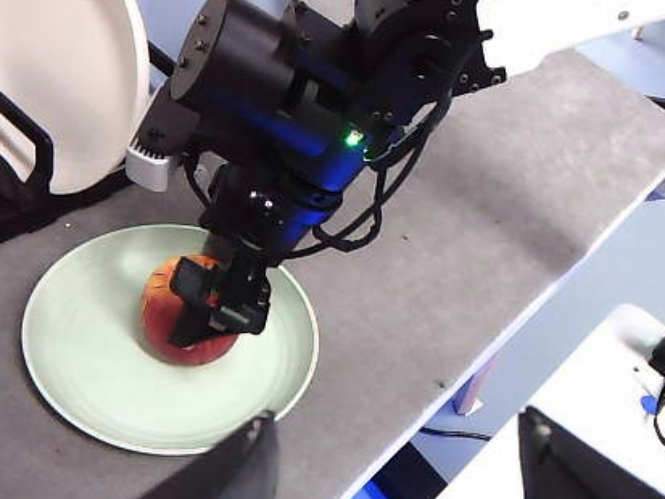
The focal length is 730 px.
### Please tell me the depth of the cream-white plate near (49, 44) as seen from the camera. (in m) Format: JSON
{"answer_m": 0.590}

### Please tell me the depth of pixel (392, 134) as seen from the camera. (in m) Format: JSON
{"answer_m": 0.399}

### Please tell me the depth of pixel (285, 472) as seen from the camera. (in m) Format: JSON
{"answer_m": 0.501}

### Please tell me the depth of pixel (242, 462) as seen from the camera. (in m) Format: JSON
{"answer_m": 0.107}

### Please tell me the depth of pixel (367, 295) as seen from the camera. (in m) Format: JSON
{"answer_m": 0.622}

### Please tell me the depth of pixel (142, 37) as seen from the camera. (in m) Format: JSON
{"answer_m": 0.513}

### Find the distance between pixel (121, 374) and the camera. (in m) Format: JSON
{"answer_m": 0.517}

